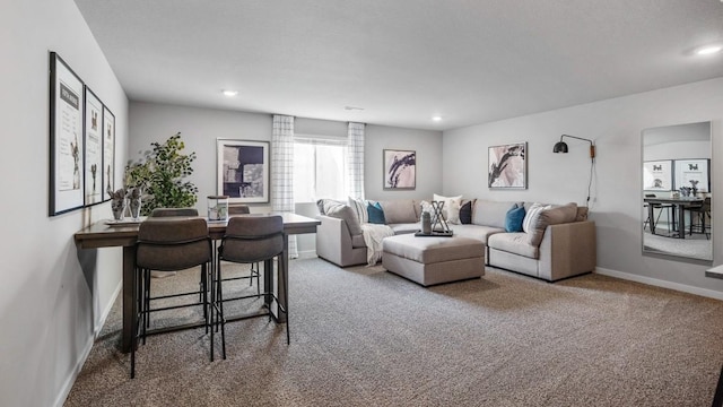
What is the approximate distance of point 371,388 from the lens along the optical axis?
2092mm

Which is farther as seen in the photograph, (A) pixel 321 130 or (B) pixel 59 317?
(A) pixel 321 130

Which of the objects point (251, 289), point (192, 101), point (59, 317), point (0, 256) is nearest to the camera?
point (0, 256)

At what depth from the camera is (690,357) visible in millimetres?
2443

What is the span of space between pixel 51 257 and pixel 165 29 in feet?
5.48

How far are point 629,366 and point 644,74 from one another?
2.81 m

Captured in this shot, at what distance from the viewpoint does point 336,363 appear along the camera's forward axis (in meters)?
2.38

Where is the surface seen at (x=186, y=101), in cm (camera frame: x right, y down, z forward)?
(-224, -131, 473)

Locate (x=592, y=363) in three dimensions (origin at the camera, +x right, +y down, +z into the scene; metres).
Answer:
(1.49, 1.03, 2.38)

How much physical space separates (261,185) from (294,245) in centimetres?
103

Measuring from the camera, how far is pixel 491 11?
2.32 m

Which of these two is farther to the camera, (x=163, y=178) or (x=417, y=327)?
(x=163, y=178)

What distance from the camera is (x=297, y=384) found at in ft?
6.98

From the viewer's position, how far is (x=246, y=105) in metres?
4.98

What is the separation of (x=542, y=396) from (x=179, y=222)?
2378 mm

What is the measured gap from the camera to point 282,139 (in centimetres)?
559

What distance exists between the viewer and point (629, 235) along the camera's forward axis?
446 cm

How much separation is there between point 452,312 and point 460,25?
2329 mm

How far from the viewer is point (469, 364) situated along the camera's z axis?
7.73 ft

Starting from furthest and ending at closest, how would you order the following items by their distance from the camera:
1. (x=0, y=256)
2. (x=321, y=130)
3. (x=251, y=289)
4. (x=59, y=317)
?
(x=321, y=130) > (x=251, y=289) > (x=59, y=317) > (x=0, y=256)

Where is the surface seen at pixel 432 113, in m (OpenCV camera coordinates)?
(1.05, -1.34, 5.50)

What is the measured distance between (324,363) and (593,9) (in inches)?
110

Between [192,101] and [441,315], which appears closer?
[441,315]
